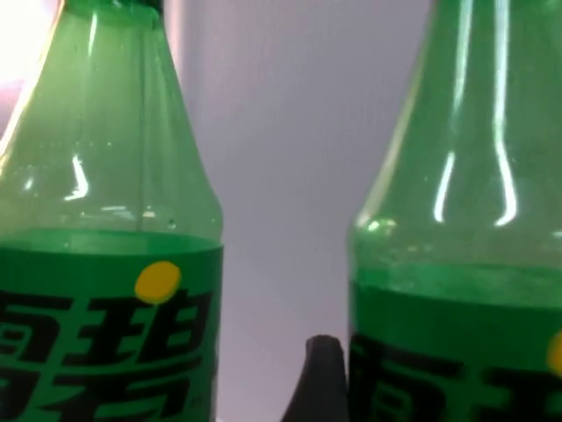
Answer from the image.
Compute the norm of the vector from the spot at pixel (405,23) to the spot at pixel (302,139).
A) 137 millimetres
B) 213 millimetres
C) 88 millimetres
C
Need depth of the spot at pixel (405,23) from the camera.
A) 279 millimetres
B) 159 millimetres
A
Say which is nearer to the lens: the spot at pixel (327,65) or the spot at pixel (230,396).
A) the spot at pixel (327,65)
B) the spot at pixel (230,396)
A
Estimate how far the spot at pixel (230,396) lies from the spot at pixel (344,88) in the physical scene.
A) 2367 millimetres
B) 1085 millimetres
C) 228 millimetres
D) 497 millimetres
C
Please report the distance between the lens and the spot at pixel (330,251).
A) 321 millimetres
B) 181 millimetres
A
